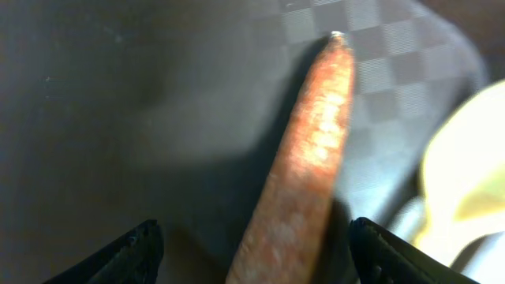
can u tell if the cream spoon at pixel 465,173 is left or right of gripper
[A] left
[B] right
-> B
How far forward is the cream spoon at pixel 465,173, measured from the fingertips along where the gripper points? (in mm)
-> 10 mm
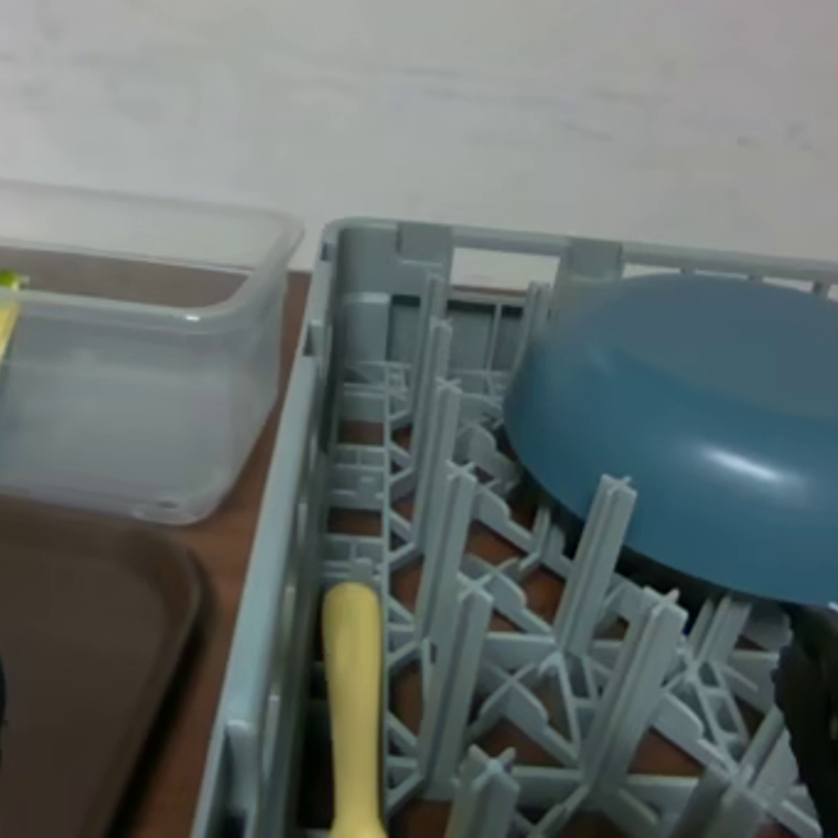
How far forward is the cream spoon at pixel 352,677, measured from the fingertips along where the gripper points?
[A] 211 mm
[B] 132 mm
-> B
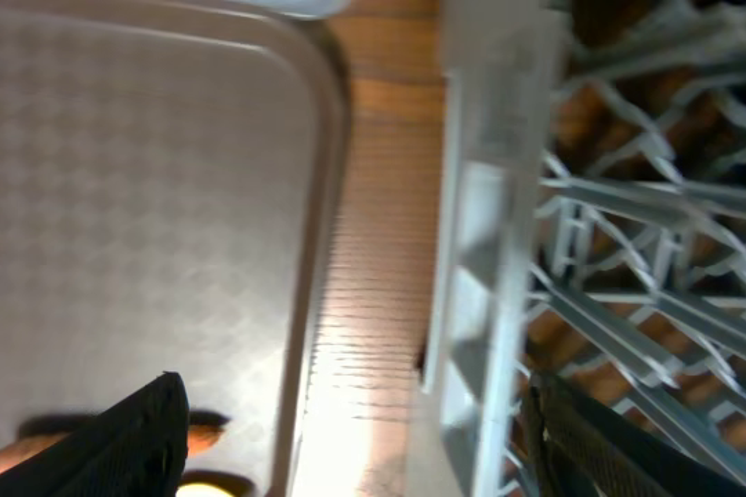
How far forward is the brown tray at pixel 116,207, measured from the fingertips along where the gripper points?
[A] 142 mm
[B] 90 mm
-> A
